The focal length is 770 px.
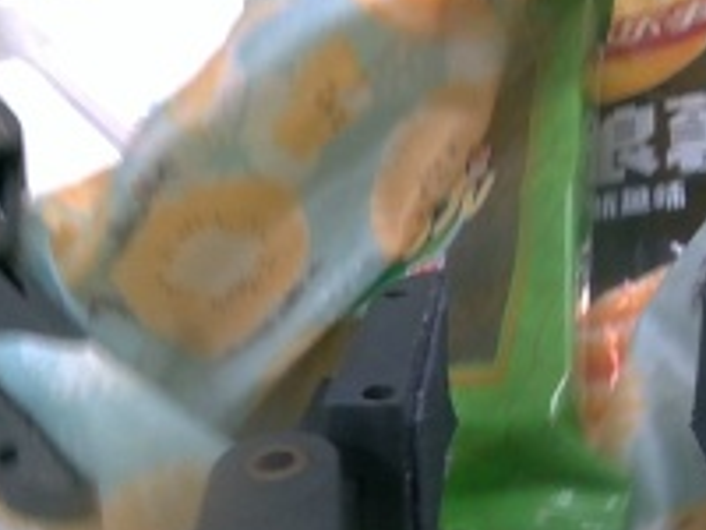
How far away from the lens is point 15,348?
14.1 centimetres

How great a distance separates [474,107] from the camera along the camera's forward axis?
0.542 feet

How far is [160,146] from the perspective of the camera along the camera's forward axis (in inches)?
6.55

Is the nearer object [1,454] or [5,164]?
[1,454]

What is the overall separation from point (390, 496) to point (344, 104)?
10.5 centimetres

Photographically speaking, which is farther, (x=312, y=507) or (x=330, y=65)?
(x=330, y=65)

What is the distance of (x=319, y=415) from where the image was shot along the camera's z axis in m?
0.07

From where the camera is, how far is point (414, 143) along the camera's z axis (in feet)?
0.54

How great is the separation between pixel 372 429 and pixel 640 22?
0.16 meters

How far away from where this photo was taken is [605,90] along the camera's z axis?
0.18 metres

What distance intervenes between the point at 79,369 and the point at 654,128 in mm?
122

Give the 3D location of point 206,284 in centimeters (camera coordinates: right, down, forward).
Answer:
(-3.0, 0.4, 17.1)

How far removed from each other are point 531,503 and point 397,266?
5.9 cm

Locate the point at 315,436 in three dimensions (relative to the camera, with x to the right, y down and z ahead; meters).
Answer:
(-0.003, 0.016, 0.072)

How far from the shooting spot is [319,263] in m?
0.17

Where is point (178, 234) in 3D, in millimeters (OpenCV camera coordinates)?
(-35, -6, 169)

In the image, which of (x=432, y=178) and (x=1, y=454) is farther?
(x=432, y=178)

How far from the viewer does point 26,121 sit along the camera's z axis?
46.4 centimetres

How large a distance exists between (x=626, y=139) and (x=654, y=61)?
0.03m

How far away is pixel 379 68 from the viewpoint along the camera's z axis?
6.29 inches

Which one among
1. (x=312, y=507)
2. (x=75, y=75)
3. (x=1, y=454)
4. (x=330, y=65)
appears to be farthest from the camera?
(x=75, y=75)

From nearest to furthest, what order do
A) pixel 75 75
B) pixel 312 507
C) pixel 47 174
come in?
pixel 312 507, pixel 47 174, pixel 75 75
